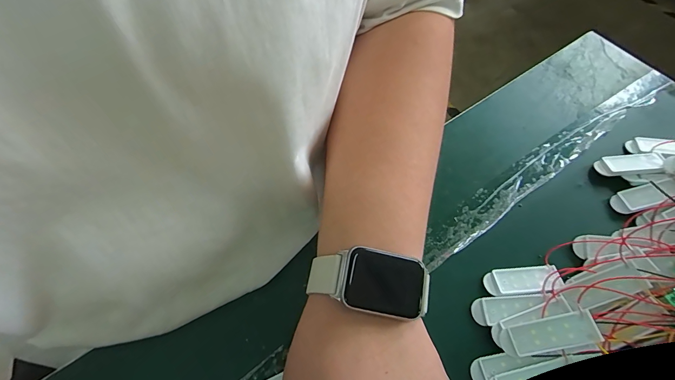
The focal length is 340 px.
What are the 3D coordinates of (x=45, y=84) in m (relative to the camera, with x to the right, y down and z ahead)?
(-0.107, -0.039, 0.126)

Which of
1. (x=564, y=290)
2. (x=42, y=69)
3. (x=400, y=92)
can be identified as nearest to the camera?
(x=42, y=69)

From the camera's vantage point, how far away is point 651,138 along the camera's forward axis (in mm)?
335

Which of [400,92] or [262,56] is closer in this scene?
[262,56]

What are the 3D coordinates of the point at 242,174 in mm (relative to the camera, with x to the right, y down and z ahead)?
(-54, -9, 196)

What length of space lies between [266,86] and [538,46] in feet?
5.77

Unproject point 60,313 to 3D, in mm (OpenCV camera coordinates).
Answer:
(-172, 77, 214)

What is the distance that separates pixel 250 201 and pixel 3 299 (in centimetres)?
13.7

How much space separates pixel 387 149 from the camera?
211 mm

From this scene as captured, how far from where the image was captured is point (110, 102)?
140mm

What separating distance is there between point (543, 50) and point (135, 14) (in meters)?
1.78

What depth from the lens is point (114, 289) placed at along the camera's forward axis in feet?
0.68

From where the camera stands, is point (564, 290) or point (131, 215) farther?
point (564, 290)

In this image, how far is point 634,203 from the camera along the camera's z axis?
0.971 ft

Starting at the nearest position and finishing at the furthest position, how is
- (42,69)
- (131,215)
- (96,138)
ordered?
(42,69)
(96,138)
(131,215)

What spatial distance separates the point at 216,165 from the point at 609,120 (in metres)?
0.39

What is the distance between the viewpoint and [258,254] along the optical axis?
0.795 ft

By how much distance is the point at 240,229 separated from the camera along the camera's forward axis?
0.23m

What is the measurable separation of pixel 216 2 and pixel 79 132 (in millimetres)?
82

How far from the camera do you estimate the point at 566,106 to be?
1.198 ft

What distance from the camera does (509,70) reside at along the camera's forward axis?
4.520ft

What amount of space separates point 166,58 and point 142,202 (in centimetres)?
9.1

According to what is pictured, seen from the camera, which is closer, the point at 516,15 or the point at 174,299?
the point at 174,299
